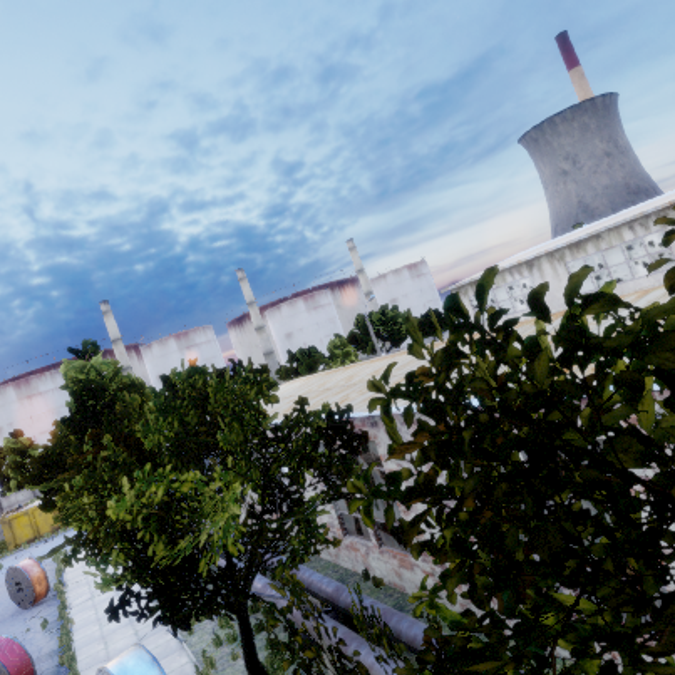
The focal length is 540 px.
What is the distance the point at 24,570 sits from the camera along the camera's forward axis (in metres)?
23.1

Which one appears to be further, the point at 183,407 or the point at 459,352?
the point at 183,407

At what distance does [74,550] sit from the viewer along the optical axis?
9797 mm

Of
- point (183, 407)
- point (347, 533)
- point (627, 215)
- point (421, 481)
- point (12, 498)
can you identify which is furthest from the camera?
point (12, 498)

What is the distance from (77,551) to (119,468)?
1.74 m

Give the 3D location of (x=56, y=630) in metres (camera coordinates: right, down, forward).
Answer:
(-10.89, 11.37, 19.37)

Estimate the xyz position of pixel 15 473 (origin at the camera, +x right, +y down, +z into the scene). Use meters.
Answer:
(-30.66, 13.08, 47.13)

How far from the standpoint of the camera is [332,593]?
1331cm

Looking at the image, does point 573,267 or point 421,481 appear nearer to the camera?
point 421,481

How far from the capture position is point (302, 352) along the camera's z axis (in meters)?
65.4

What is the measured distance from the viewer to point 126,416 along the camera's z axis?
2042cm

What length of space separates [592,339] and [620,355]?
0.10m

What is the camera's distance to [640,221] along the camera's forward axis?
3005 cm

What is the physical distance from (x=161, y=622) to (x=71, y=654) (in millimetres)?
10484

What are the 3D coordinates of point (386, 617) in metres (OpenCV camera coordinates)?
(0.92, 5.84, 11.45)

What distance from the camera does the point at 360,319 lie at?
73148 millimetres

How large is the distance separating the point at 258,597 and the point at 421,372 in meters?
9.09

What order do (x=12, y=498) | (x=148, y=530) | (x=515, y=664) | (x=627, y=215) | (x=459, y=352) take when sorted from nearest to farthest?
(x=515, y=664) < (x=459, y=352) < (x=148, y=530) < (x=627, y=215) < (x=12, y=498)

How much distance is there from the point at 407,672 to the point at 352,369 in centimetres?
2175

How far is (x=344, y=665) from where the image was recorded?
11.6 meters

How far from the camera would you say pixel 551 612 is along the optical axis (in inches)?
81.9

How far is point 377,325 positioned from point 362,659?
62.2m

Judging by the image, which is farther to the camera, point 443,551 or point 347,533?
point 347,533
